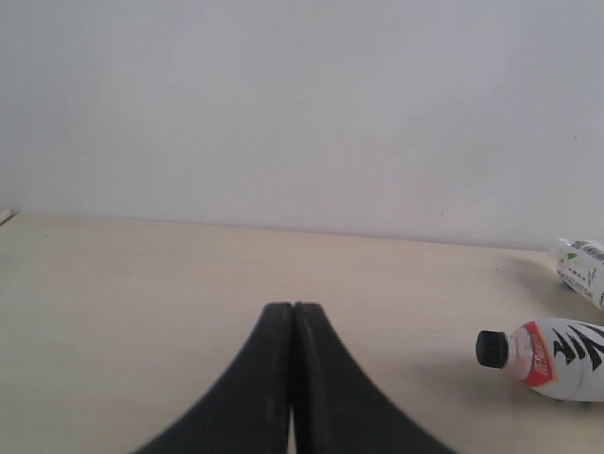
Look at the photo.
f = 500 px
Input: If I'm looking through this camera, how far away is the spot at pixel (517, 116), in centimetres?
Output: About 63.7 centimetres
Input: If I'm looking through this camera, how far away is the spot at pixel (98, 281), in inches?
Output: About 22.3 inches
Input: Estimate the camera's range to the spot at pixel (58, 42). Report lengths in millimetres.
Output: About 594 millimetres
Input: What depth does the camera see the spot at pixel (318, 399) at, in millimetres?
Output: About 78 millimetres
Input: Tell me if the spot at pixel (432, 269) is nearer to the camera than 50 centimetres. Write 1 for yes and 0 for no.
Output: 0
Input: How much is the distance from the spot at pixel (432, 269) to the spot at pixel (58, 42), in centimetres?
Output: About 54.4 centimetres
